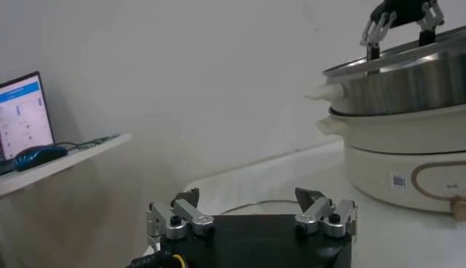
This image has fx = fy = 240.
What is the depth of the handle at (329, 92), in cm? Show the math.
Real size ≈ 5.5 cm
Edge pixels: (309, 92), (344, 92)
Size in the image = 344 − 309 = 35 px
Distance from the camera = focal length × real size / size in the image = 240 × 5.5 / 35 = 37.7 cm
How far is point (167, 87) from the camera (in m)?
0.720
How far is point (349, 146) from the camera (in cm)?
40.0
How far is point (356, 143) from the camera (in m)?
0.375
